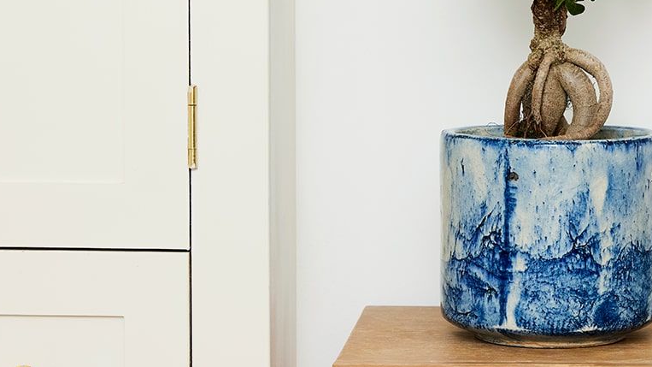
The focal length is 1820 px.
| depth reading for the exposed bonsai root near (557, 93) | 6 feet. |
| depth reading for the blue and white glazed planter near (549, 235) | 6 feet. |
| depth reading for the surface at (260, 108) | 6 feet. |
| depth reading for the surface at (19, 115) | 6 feet. |
| depth reading for the surface at (156, 244) | 6 feet. |
| depth reading for the surface at (357, 260) | 7 feet. |
